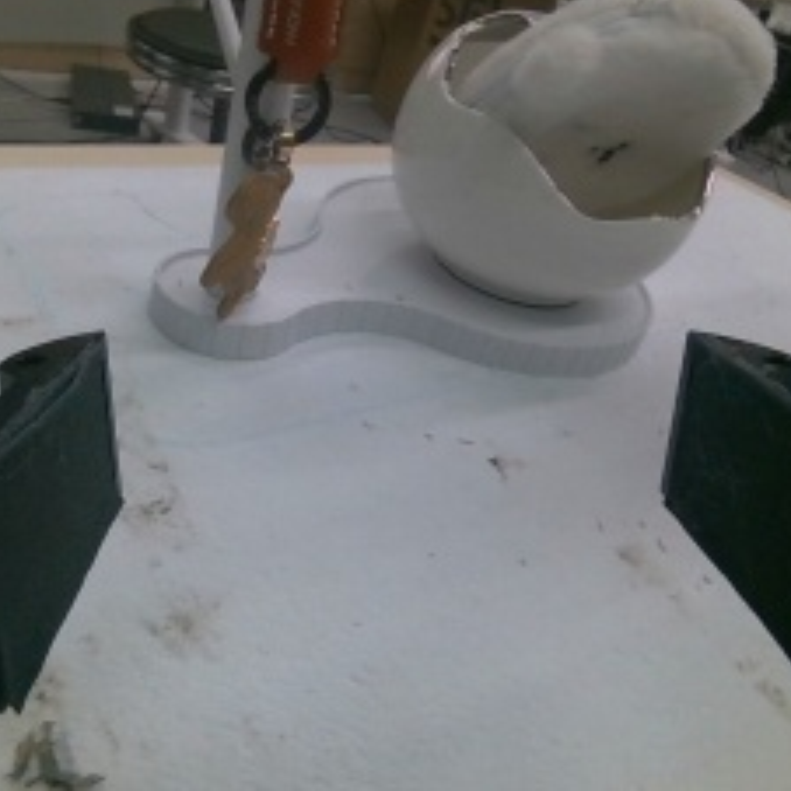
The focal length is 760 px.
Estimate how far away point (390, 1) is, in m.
2.671
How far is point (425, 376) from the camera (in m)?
0.298
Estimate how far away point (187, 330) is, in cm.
27.3
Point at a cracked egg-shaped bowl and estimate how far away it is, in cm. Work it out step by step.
Location: (544, 257)
Edge pixels: (416, 78), (647, 271)
Span in pixels = sqrt((647 - 416)**2 + (271 - 78)**2) = 301 px
True span ~ 12.3 cm
Distance = focal length * true span / span in pixels = 760 * 12.3 / 301 = 31.1 cm
